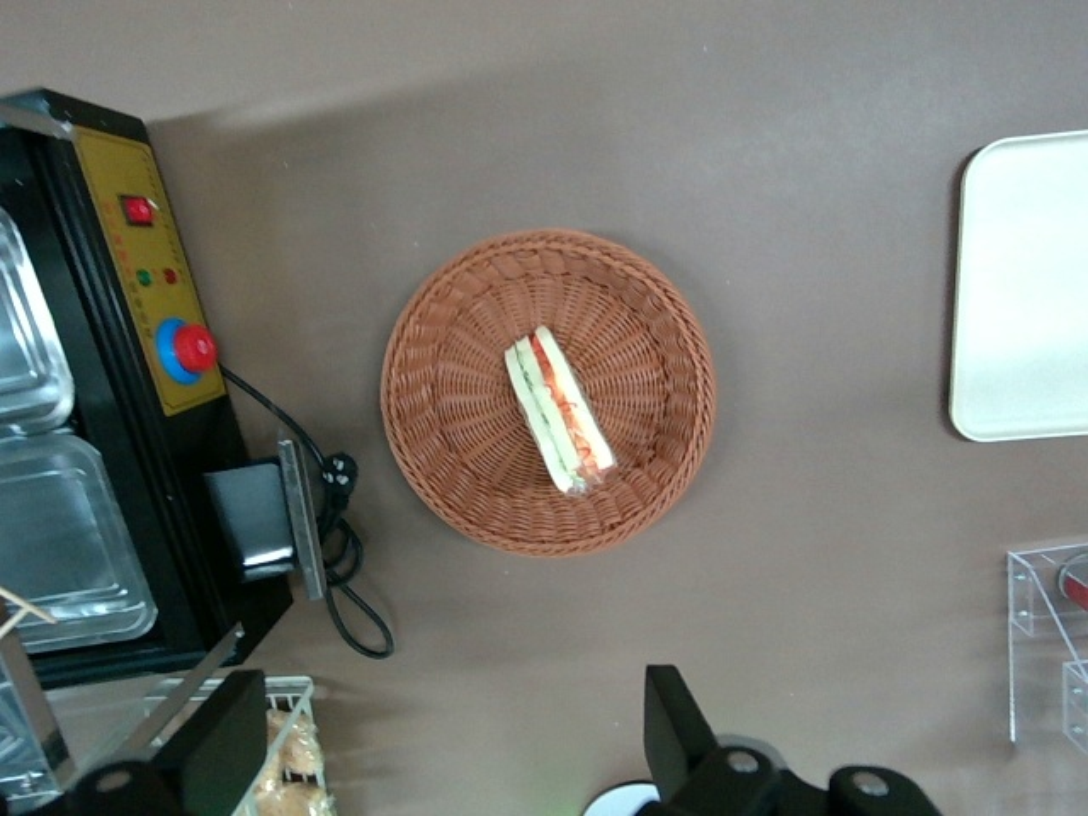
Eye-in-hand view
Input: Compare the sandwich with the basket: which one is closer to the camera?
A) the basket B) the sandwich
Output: B
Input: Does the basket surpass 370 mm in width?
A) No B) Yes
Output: A
